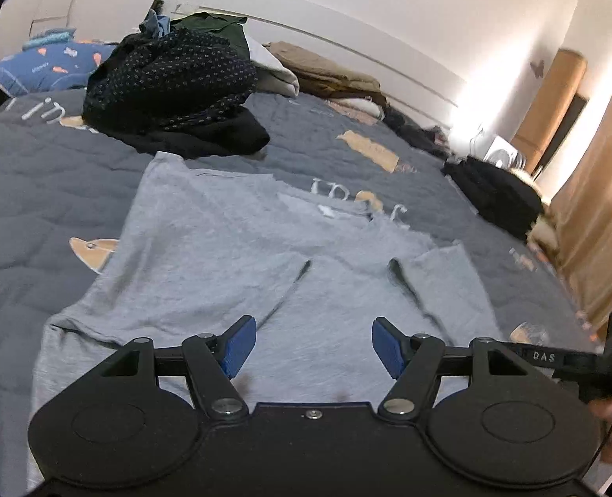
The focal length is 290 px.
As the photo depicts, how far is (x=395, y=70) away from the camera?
1449 millimetres

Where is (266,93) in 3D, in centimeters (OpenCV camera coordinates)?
(-14.5, -56.2, 95.4)

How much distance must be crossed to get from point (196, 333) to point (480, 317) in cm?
35.0

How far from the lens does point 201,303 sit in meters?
0.217

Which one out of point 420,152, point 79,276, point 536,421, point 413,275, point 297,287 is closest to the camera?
point 536,421

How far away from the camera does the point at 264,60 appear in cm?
85.2

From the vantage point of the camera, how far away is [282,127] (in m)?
0.675

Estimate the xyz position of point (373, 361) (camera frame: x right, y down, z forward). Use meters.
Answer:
(0.059, 0.100, 0.239)

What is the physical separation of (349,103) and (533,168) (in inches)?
53.60

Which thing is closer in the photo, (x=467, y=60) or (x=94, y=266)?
(x=94, y=266)

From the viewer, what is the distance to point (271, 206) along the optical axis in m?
0.360

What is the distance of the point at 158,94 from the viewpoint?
0.362 metres

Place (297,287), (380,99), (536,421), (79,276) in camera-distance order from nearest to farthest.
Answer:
(536,421), (79,276), (297,287), (380,99)

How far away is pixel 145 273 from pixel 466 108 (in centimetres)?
208.4

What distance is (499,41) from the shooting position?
1293 mm

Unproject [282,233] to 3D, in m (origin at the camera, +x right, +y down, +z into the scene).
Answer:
(-0.026, -0.016, 0.324)

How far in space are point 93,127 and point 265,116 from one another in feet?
1.465

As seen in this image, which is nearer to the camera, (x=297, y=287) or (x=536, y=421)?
(x=536, y=421)

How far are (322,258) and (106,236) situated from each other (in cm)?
22.8

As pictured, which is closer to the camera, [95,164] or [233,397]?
[233,397]

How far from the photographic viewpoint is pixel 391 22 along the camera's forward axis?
50.61 inches

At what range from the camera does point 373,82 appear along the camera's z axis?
1.344 metres

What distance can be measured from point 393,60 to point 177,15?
4.433 ft
